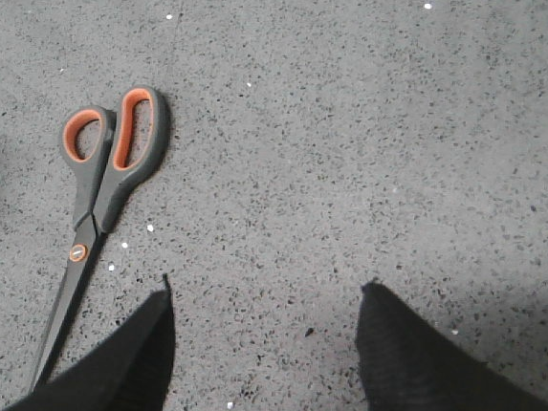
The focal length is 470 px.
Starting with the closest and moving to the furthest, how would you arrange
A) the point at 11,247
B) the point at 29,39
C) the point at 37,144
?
the point at 11,247 → the point at 37,144 → the point at 29,39

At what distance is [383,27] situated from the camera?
0.973 ft

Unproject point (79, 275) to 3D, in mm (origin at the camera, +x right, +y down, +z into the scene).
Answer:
(-110, 40, 268)

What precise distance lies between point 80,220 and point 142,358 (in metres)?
0.22

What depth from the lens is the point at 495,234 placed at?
22.2cm

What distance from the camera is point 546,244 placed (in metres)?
0.21

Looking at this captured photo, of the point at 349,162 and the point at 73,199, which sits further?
the point at 73,199

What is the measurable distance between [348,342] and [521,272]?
83 millimetres

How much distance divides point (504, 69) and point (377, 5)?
0.09m

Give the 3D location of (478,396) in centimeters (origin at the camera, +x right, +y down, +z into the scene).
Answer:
(3.0, 2.8, 6.9)

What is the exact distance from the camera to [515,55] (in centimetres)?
26.1

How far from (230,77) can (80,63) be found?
134 millimetres

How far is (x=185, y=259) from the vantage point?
263mm

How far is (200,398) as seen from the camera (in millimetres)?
228

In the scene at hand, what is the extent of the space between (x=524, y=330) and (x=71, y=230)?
9.97 inches

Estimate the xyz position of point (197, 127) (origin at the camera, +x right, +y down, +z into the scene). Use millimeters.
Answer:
(-50, -51, 303)

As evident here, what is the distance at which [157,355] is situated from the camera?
0.312ft

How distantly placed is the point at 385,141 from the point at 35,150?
24.4 centimetres

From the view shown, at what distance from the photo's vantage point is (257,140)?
0.934 ft

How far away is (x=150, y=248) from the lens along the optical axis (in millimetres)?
273

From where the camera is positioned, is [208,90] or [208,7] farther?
[208,7]

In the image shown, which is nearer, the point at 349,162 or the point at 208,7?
the point at 349,162

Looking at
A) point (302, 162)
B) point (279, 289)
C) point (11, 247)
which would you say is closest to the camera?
point (279, 289)
